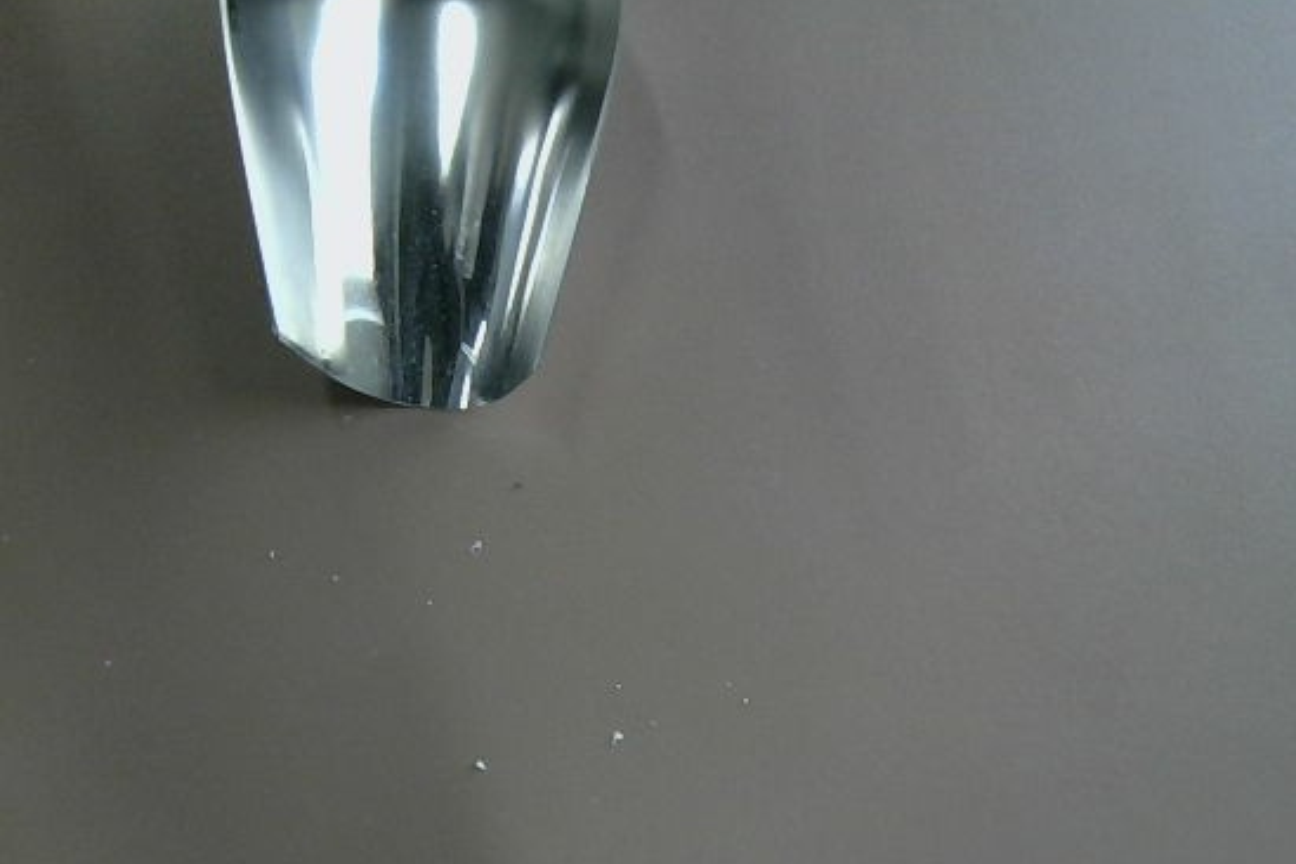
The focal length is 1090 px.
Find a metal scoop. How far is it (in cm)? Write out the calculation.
Position in the image: (416, 116)
Edge pixels: (251, 194), (581, 194)
Apparent size = 581 − 251 = 330 px
Actual size ≈ 8.1 cm
Depth = focal length × actual size / apparent size = 1090 × 8.1 / 330 = 26.8 cm
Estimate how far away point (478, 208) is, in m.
0.281
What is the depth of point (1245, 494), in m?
0.323
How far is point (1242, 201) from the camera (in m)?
0.320
